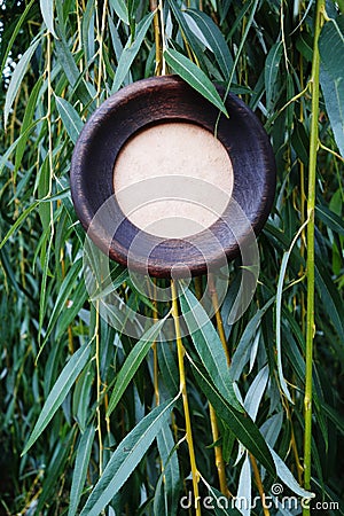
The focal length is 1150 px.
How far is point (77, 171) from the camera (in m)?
0.898
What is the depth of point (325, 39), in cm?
83.1
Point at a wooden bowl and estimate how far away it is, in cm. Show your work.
Pixel: (149, 115)
Edges: (71, 174), (273, 177)
Size in the image = sqrt((273 - 71)^2 + (177 - 174)^2) = 202 px
Physical size: about 15.7 cm
Distance from the camera = focal length * physical size / size in the image = 1150 * 15.7 / 202 = 89.4 cm
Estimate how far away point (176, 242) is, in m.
0.894
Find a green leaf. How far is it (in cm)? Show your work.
Pixel: (279, 313)
Edges: (286, 396), (306, 221)
Size in the image = sqrt((306 - 286)^2 + (396 - 221)^2) = 176 px
Physical size: about 13.4 cm
Distance from the camera = focal length * physical size / size in the image = 1150 * 13.4 / 176 = 87.6 cm
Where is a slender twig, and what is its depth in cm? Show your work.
Pixel: (99, 390)
Edges: (96, 301), (101, 475)
Size in the image = sqrt((101 - 96)^2 + (475 - 301)^2) = 174 px
Physical size: about 15.1 cm
Distance from the camera = focal length * physical size / size in the image = 1150 * 15.1 / 174 = 99.8 cm
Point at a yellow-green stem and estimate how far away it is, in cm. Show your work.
Pixel: (216, 423)
Edges: (197, 276), (227, 497)
Size in the image = sqrt((227 - 197)^2 + (497 - 276)^2) = 223 px
Physical size: about 19.0 cm
Distance from the camera = focal length * physical size / size in the image = 1150 * 19.0 / 223 = 98.0 cm
